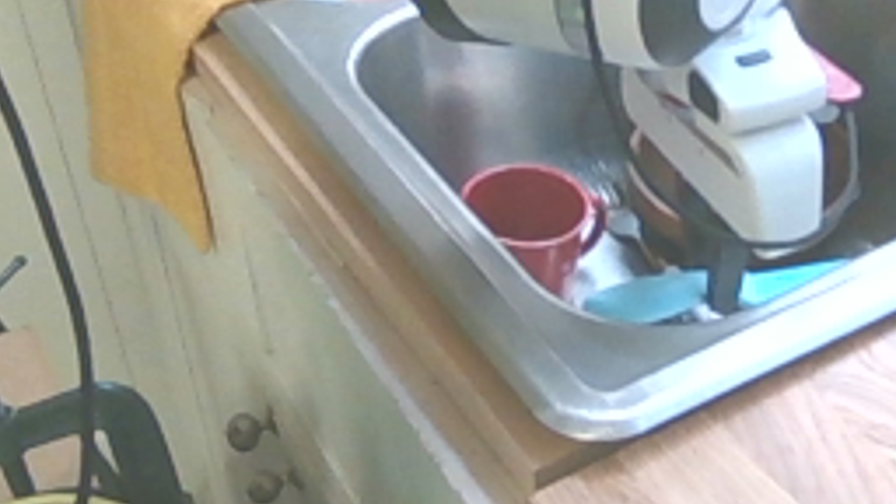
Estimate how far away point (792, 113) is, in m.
0.748
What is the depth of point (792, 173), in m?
0.757
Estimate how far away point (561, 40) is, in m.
0.691
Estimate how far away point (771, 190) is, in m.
0.755
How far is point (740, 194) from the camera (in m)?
0.783
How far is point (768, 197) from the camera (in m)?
0.756
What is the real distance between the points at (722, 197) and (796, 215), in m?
0.056
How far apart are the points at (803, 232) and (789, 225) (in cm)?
1.1
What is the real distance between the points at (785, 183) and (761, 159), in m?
0.021
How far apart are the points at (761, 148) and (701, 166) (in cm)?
8.1
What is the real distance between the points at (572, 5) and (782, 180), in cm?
16.3
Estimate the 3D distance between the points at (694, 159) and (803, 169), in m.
0.093
